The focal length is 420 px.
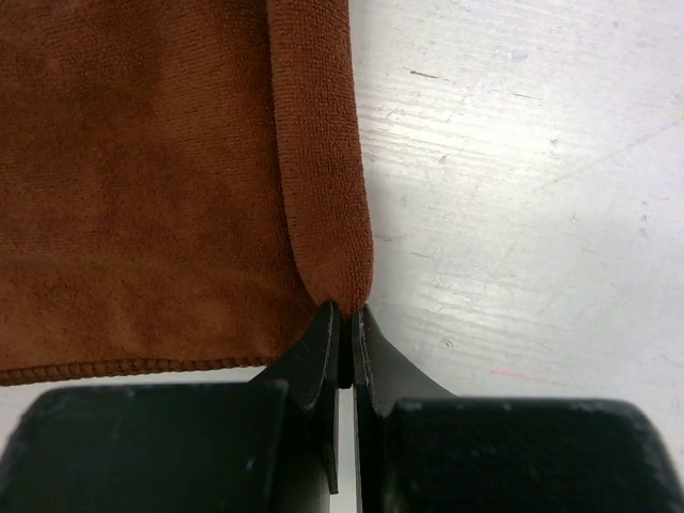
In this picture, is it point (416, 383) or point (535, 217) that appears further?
point (535, 217)

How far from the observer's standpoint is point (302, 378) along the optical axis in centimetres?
8.2

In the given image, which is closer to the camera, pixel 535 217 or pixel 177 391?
pixel 177 391

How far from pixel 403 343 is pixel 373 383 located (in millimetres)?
87

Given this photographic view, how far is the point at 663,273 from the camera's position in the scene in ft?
0.519

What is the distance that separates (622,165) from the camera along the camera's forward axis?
151 millimetres

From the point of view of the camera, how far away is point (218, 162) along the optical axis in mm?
149

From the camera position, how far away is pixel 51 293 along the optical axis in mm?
157

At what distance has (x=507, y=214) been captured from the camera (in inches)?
6.10

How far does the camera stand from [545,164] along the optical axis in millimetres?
151

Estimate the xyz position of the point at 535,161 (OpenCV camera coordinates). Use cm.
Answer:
(6.7, -3.7, 15.1)

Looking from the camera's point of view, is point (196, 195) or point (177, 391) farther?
point (196, 195)

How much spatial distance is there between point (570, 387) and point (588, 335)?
23 mm

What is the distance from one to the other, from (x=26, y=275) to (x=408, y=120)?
15.3cm

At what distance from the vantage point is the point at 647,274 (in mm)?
158

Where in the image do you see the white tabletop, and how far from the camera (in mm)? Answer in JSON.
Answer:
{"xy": [513, 160], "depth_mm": 151}

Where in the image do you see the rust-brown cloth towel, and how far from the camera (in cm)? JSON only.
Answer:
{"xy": [160, 182], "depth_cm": 15.0}

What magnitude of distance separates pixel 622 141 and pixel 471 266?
6.9 centimetres

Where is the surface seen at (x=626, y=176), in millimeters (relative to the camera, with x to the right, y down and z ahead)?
(101, -31, 152)
